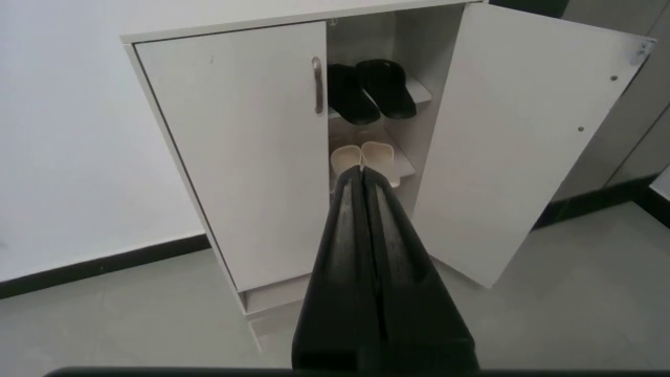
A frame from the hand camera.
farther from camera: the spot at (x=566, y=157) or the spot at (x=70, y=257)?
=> The spot at (x=70, y=257).
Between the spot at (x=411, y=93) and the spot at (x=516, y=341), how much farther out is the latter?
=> 22.9 cm.
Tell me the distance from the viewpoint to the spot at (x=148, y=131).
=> 87.6 cm.
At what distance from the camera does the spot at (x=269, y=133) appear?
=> 62.4 cm.
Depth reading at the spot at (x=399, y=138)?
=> 101.7 cm.
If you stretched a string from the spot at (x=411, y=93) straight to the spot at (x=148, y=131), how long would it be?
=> 66.3 cm.
